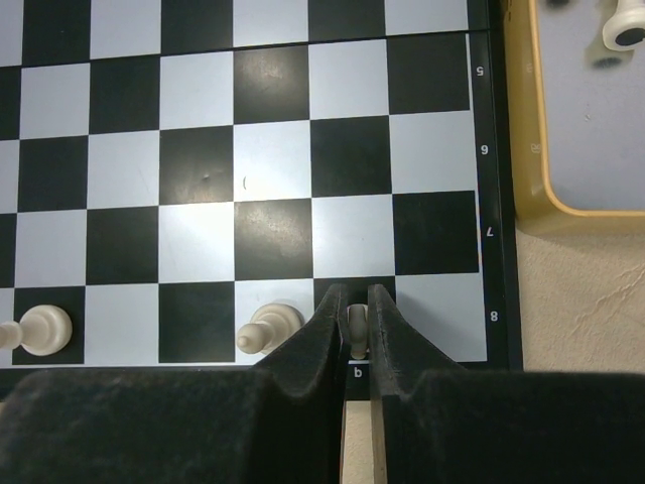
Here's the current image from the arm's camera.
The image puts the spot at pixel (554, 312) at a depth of 16.8 cm.
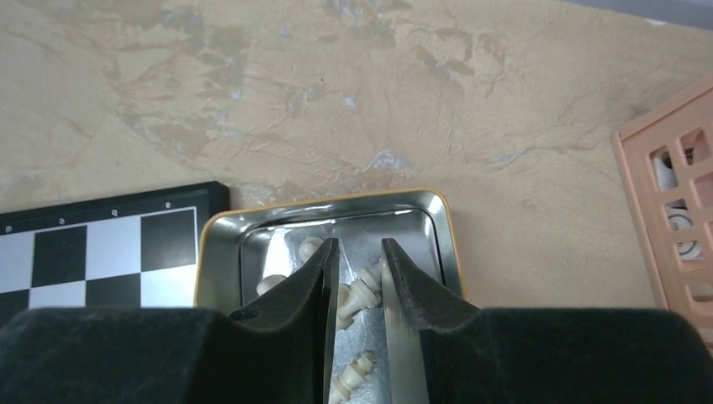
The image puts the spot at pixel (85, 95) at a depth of 24.5 cm.
